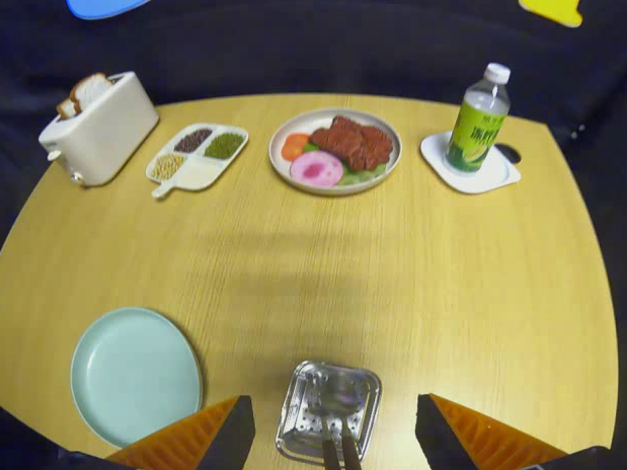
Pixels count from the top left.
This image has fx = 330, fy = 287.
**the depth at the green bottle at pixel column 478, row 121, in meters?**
Roughly 0.350 meters.

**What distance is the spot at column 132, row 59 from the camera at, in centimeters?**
The spot at column 132, row 59 sits about 58.5 centimeters away.

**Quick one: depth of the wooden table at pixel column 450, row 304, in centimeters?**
Roughly 35.2 centimeters from the viewpoint.

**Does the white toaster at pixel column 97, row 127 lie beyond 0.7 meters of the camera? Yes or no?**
No.

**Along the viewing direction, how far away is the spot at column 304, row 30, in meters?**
The camera is 0.535 meters from the spot at column 304, row 30.

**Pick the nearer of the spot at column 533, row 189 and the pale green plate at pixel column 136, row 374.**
I'd say the pale green plate at pixel column 136, row 374.

